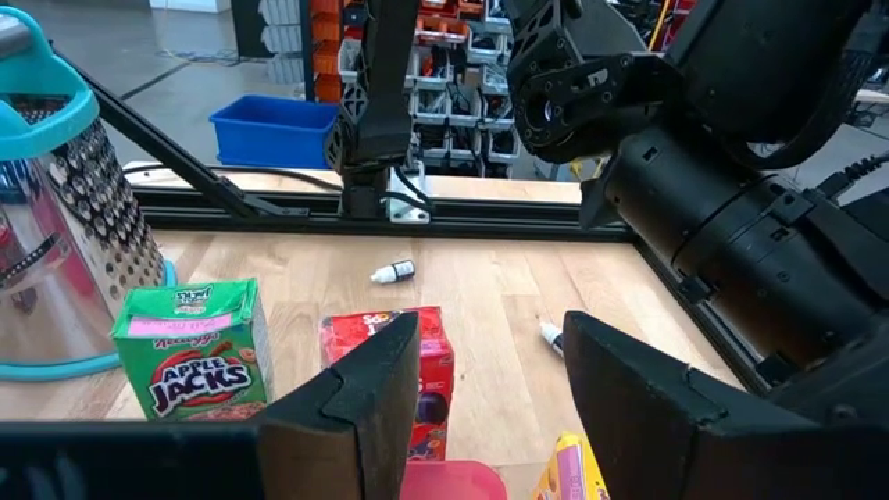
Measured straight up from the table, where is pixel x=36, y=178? 159 mm.
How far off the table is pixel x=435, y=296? 0 mm.
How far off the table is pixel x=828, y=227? 240 mm.
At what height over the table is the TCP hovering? 235 mm.
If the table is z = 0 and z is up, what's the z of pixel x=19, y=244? 116 mm.
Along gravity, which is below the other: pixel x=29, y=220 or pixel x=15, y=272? Pixel x=15, y=272.
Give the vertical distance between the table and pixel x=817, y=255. 231 mm.
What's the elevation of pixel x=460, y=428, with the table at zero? 0 mm.
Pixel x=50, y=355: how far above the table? 18 mm.
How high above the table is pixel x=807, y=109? 274 mm.
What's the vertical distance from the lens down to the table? 311 mm.
